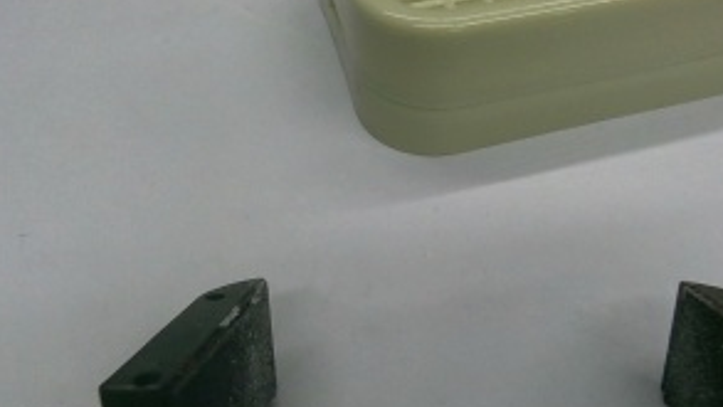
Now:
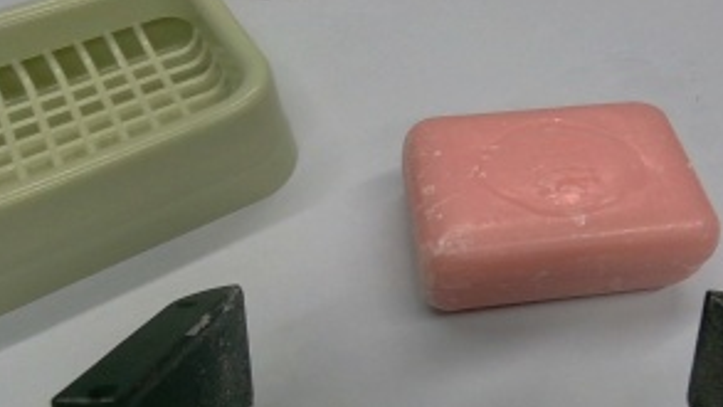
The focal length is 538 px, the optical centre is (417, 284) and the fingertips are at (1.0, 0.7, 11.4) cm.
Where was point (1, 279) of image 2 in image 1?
[513, 102]
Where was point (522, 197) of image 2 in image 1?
out of view
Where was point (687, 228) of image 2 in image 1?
out of view
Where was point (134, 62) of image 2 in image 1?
out of view
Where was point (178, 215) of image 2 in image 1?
[685, 80]
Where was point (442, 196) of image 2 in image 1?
out of view
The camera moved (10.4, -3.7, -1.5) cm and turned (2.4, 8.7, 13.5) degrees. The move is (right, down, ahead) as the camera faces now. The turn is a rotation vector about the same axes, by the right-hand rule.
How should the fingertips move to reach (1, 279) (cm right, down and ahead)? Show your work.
Same point in image 1: (513, 102)
Lens distortion: small
Without the rotation = (513, 102) rotated by (-2.4, -8.7, -13.5) degrees = (389, 121)
Parallax in x = 389 - 1 = 388 px
Pixels from centre = 389 - 417 = -28 px
Depth = (focal length * move right - pixels from centre * move ahead) / parallax = (538 * 10.4 - (-28) * (-1.5)) / 388 = (5595.2 - 42) / 388 = 5553.2 / 388 = 14.3 cm
Right of the camera = (x - centre x) * depth / focal length = (1 - 417) * 14.3 / 538 = -11.1 cm
Down from the camera = (y - centre y) * depth / focal length = (279 - 284) * 14.3 / 538 = -0.1 cm
Offset = (right, down, depth) - fingertips = (-11.1, -0.1, 14.3) - (1.0, 0.7, 11.4) = (-12.1, -0.8, 2.9) cm
Is that point where the fingertips would close? no
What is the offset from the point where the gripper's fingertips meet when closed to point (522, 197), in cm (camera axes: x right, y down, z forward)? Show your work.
Same point in image 1: out of view, so can't triangulate
Estimated depth ≈ 13.4 cm
Right of the camera = (x - centre x) * depth / focal length = (522 - 417) * 13.4 / 538 = 2.6 cm
Down from the camera = (y - centre y) * depth / focal length = (197 - 284) * 13.4 / 538 = -2.2 cm
Offset = (right, down, depth) - fingertips = (2.6, -2.2, 13.4) - (1.0, 0.7, 11.4) = (1.6, -2.9, 2.0) cm
Is that point where the fingertips would close? no
